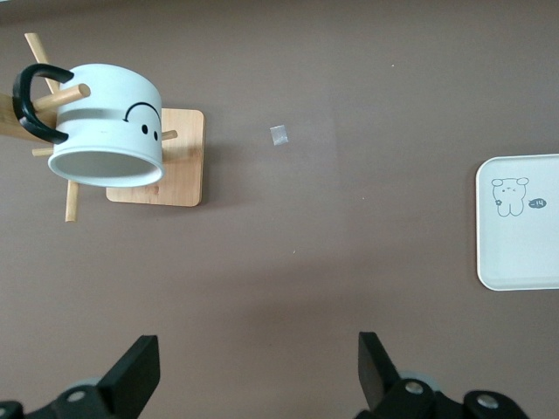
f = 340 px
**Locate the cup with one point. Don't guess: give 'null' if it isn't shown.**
<109, 127>

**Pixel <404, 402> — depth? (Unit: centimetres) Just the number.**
9.7

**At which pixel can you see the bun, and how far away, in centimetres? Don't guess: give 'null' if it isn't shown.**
null

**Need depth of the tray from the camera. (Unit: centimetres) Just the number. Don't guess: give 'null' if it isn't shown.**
55.5

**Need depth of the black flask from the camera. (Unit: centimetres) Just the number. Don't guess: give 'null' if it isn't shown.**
null

